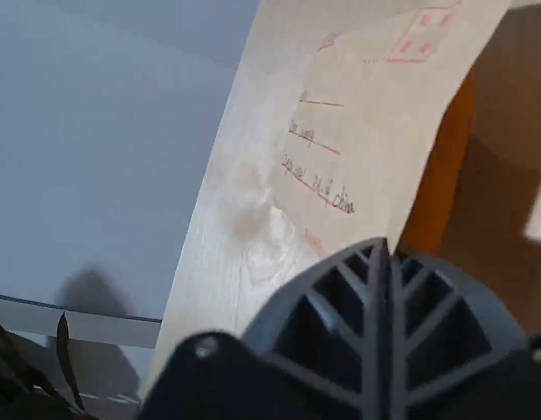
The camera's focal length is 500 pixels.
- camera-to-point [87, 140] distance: 1.45 m
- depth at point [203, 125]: 1.54 m
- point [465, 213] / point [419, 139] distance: 0.04 m
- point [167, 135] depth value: 1.51 m
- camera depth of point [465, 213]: 0.14 m
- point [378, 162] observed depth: 0.13 m
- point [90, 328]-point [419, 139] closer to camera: point [419, 139]
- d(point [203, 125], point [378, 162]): 1.45 m
